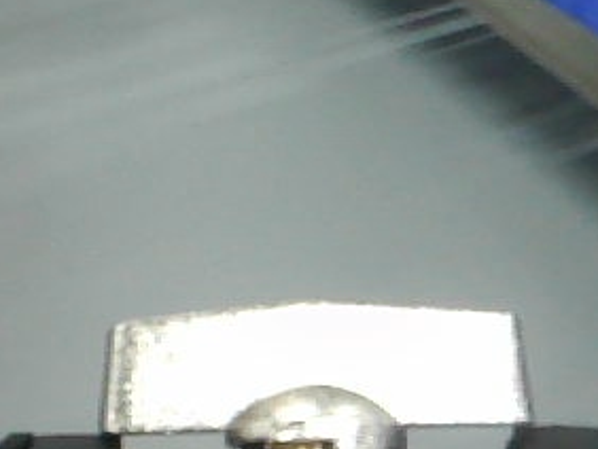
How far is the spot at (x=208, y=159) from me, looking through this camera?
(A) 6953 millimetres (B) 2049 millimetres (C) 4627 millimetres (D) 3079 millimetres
B
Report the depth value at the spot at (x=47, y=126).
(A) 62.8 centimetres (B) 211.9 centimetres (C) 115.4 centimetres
B
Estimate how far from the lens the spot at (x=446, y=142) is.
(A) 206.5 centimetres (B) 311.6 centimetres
A
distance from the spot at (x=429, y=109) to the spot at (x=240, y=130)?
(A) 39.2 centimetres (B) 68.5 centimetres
A
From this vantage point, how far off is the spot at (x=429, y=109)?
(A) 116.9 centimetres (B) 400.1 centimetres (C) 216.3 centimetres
C
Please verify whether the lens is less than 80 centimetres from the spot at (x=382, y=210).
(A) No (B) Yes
A
